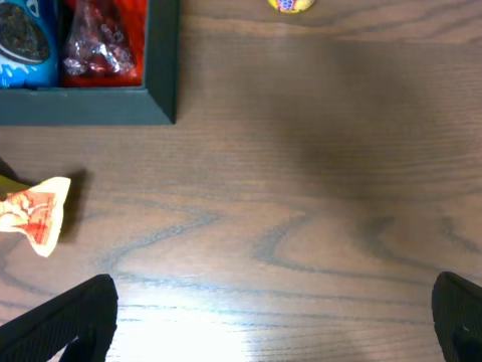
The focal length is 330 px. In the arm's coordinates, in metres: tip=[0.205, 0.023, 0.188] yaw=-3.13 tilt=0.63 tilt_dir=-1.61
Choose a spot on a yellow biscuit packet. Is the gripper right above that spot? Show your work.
Yellow biscuit packet: pixel (28, 214)
Where the gripper would land: (261, 264)
Error right in the picture ≈ -0.191 m
Error up in the picture ≈ 0.039 m
Picture right, in the arm's axes = (cos(yaw), sin(yaw)) = (cos(-3.13), sin(-3.13)) = (-1.000, -0.012)
Picture up, in the arm's axes = (-sin(yaw), cos(yaw)) = (0.012, -1.000)
Move = error right · picture right + error up · picture up = -0.191 · (-1.000, -0.012) + 0.039 · (0.012, -1.000) = (0.191, -0.037) m
New position = tip + move = (0.205, 0.023) + (0.191, -0.037) = (0.396, -0.014) m
Distance to move = √(0.191² + (-0.037)²) = 0.195 m
Lined up (within 0.02 m)? 0.195 ≥ 0.02, so no
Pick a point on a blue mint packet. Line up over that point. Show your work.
Blue mint packet: pixel (26, 61)
Where the gripper would land: (261, 264)
Error right in the picture ≈ -0.180 m
Error up in the picture ≈ 0.149 m
Picture right, in the arm's axes = (cos(yaw), sin(yaw)) = (cos(-3.13), sin(-3.13)) = (-1.000, -0.012)
Picture up, in the arm's axes = (-sin(yaw), cos(yaw)) = (0.012, -1.000)
Move = error right · picture right + error up · picture up = -0.180 · (-1.000, -0.012) + 0.149 · (0.012, -1.000) = (0.182, -0.147) m
New position = tip + move = (0.205, 0.023) + (0.182, -0.147) = (0.387, -0.124) m
Distance to move = √(0.182² + (-0.147)²) = 0.234 m
Already lined up (within 0.02 m)? 0.234 ≥ 0.02, so no
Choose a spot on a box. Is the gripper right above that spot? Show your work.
Box: pixel (129, 106)
Where the gripper would land: (261, 264)
Error right in the picture ≈ -0.109 m
Error up in the picture ≈ 0.124 m
Picture right, in the arm's axes = (cos(yaw), sin(yaw)) = (cos(-3.13), sin(-3.13)) = (-1.000, -0.012)
Picture up, in the arm's axes = (-sin(yaw), cos(yaw)) = (0.012, -1.000)
Move = error right · picture right + error up · picture up = -0.109 · (-1.000, -0.012) + 0.124 · (0.012, -1.000) = (0.110, -0.123) m
New position = tip + move = (0.205, 0.023) + (0.110, -0.123) = (0.315, -0.100) m
Distance to move = √(0.110² + (-0.123)²) = 0.165 m
Lined up (within 0.02 m)? 0.165 ≥ 0.02, so no
